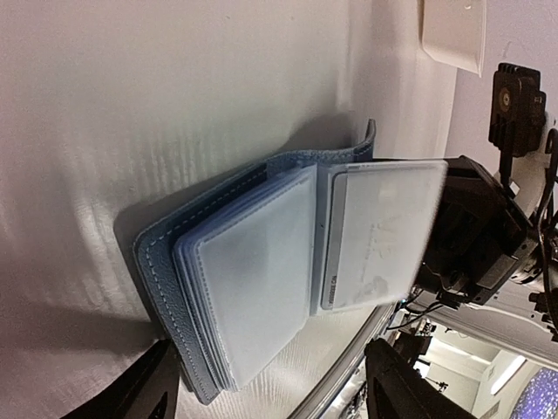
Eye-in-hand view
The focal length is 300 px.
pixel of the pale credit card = (x=384, y=230)
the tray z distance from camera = 8.1 inches
